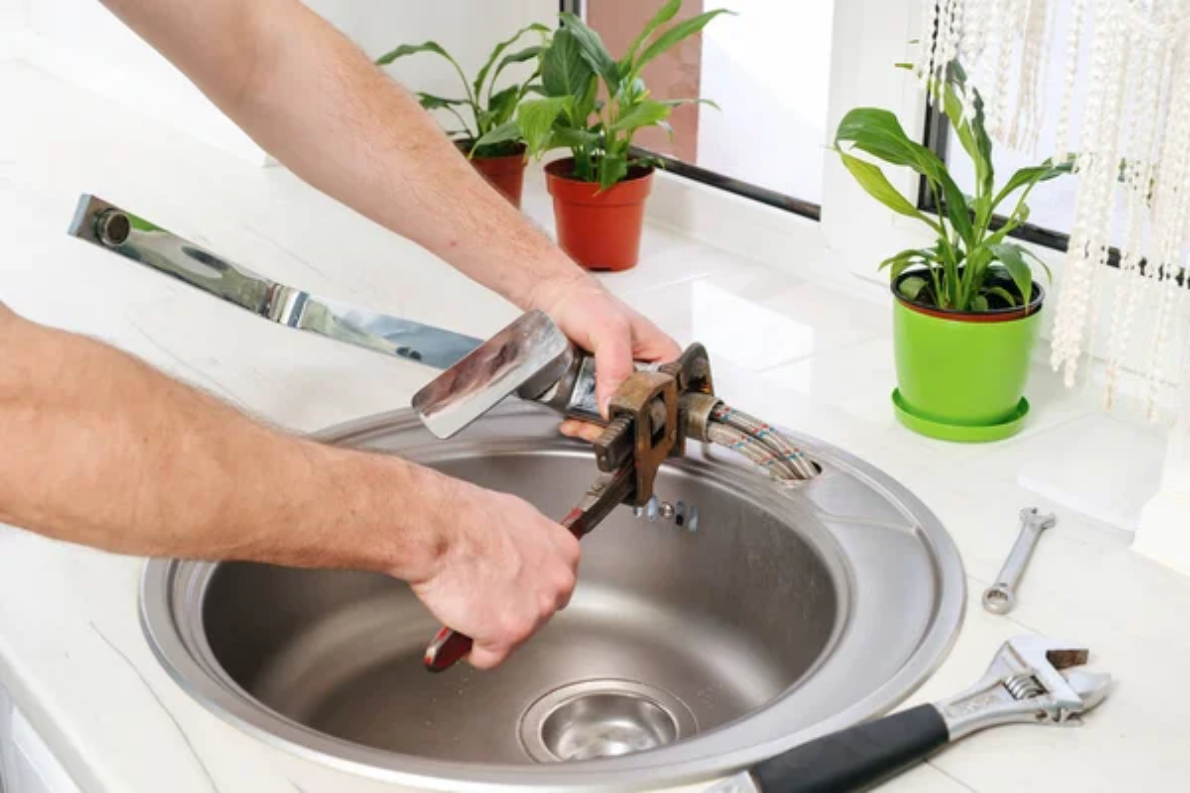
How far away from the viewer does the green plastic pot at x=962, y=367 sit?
1.72 metres

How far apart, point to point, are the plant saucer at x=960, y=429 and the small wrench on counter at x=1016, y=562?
0.20 metres

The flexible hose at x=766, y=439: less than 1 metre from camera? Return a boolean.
false

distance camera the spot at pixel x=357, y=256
2.15 metres

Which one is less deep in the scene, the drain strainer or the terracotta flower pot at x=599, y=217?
the drain strainer

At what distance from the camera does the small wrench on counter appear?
1.57 metres

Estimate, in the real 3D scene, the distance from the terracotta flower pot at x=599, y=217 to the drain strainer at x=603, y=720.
0.54 metres

